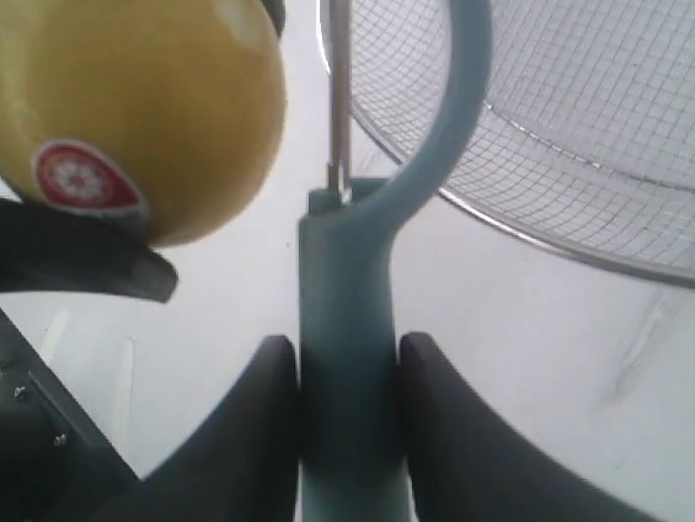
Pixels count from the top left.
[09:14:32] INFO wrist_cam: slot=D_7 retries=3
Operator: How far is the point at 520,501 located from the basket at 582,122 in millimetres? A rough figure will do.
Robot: 257 millimeters
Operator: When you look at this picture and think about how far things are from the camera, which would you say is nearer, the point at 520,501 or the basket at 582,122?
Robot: The point at 520,501
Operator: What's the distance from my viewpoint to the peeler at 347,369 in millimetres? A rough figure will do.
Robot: 103 millimeters
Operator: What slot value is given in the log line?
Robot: The slot value is D_7.
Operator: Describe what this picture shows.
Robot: Dark gripper fingers hold a tool with a blue-green handle and a metal part, with a stickered yellow fruit at the upper left and a metal mesh container at the upper right on a white surface.
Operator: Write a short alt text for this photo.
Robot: A gripper holds a blue-green handled tool over a white surface, near a yellow fruit and a wire mesh container.
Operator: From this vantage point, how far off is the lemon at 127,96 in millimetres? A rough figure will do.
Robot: 88 millimeters
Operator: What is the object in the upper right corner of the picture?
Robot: It is a round container made of silver wire mesh.
